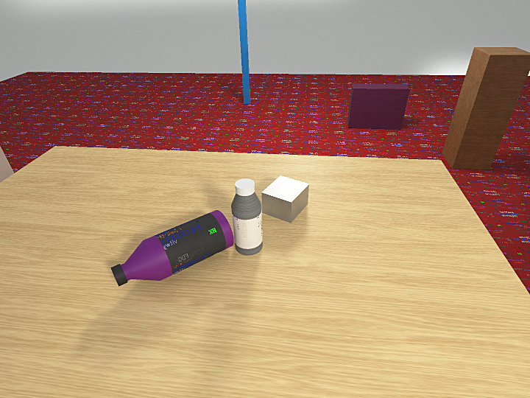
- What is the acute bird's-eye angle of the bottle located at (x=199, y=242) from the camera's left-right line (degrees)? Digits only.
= 36
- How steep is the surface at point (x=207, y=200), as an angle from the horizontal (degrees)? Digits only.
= 0
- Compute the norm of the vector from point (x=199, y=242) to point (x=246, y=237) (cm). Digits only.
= 7.7
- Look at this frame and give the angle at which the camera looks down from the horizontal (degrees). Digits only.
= 34
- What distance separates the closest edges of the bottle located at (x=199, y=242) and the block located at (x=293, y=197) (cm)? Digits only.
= 10.4
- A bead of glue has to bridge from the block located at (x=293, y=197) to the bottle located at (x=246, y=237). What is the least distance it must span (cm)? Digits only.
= 6.9
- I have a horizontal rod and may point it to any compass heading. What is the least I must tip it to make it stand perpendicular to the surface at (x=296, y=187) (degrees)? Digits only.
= 90
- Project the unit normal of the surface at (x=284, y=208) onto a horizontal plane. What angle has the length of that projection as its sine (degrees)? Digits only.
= 90
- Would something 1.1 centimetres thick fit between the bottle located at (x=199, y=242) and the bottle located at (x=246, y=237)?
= No
